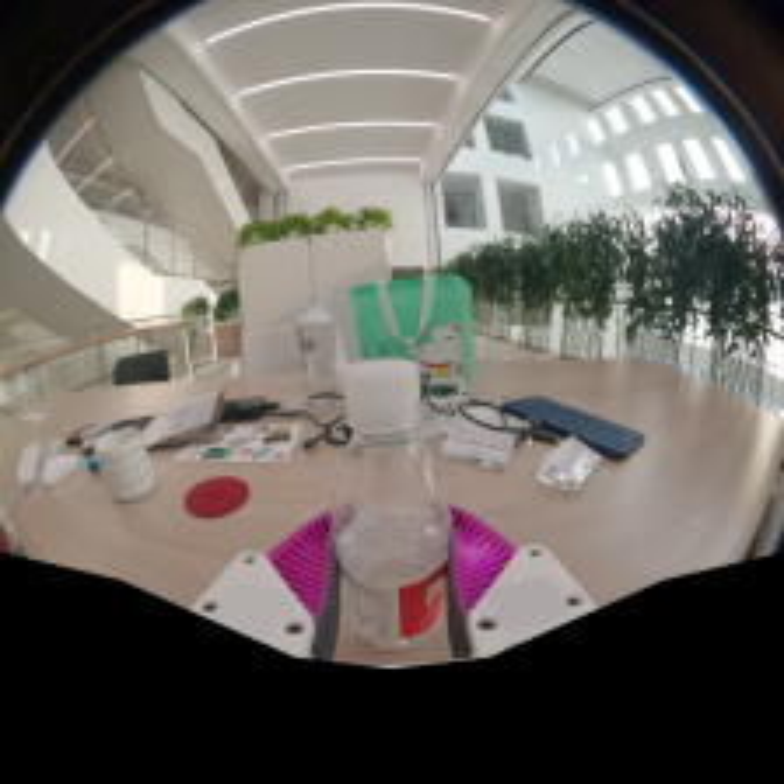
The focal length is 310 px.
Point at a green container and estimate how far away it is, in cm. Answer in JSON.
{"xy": [446, 348], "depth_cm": 63.4}
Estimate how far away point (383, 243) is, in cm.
275.0
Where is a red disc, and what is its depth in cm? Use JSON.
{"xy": [218, 495], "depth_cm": 30.9}
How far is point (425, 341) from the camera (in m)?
0.636
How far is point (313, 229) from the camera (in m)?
2.704
